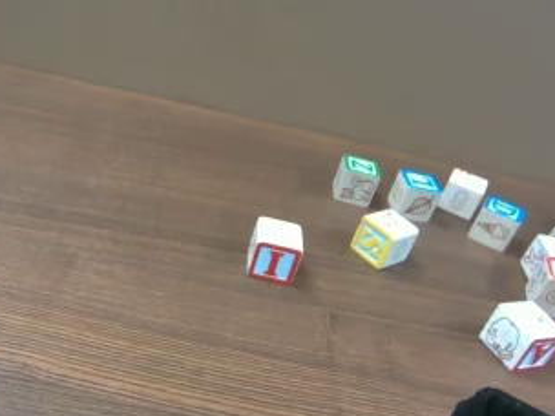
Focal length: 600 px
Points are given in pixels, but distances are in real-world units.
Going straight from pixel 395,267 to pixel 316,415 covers seventeen centimetres.
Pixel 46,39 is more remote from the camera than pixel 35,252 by twenty-two centimetres.
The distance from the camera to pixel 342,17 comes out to fifty-eight centimetres.
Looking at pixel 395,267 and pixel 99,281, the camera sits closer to pixel 99,281.
